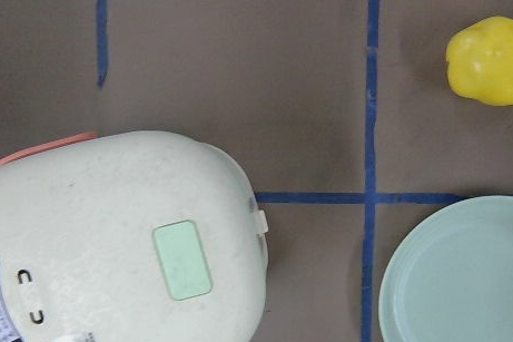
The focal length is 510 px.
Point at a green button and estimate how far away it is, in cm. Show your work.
Pixel: (178, 245)
Edge pixels: (172, 224), (192, 296)
Size in the image = sqrt((192 - 172)^2 + (296 - 224)^2) = 75 px
Real size ≈ 4.4 cm
Depth = focal length * real size / size in the image = 510 * 4.4 / 75 = 29.9 cm
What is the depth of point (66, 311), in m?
0.302
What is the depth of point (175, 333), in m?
0.304
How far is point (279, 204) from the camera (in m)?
0.481
